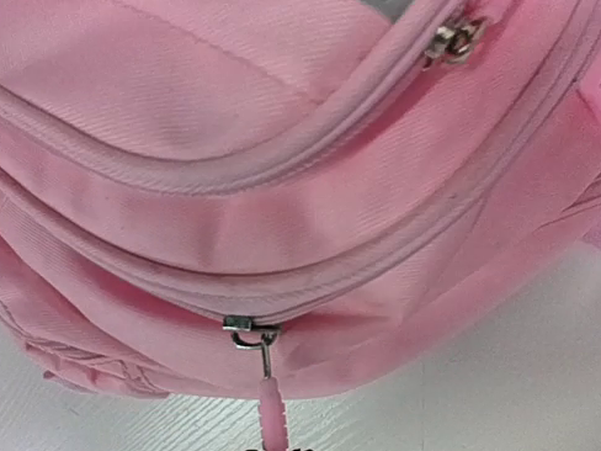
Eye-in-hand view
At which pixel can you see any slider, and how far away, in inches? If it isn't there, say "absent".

251,328, 4.1 inches

